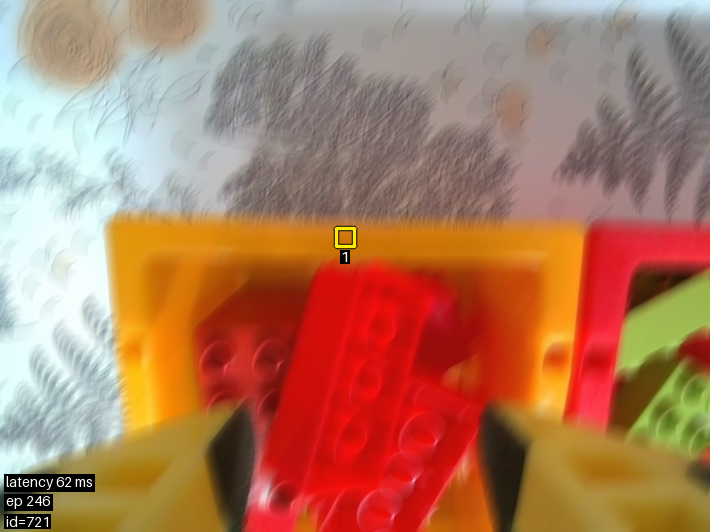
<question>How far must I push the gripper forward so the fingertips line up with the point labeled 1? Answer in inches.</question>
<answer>1.1</answer>
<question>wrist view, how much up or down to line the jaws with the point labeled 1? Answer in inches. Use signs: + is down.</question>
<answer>-1.3</answer>
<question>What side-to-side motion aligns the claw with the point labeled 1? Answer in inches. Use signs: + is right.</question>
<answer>-0.2</answer>
